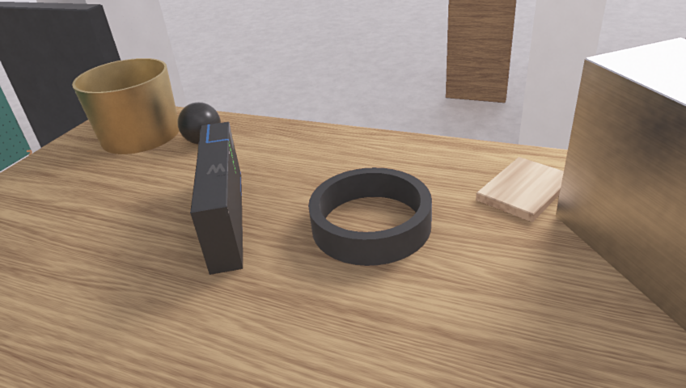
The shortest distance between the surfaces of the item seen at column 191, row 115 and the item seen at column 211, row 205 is 6.1 centimeters.
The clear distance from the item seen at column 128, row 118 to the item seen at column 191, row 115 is 1.6 centimeters.
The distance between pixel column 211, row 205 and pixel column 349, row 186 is 12.3 centimeters.
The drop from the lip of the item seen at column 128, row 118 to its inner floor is 6.6 centimeters.
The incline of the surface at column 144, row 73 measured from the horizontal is 87 deg.
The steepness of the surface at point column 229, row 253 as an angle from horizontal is 90 deg.
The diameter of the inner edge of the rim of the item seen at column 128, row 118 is 8.8 centimeters.
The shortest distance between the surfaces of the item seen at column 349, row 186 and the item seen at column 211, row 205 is 5.3 centimeters.
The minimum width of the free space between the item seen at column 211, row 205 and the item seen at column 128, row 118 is 10.2 centimeters.
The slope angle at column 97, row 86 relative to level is 87 deg.
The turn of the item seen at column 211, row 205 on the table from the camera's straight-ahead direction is 7 deg.
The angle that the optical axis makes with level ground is 34 deg.
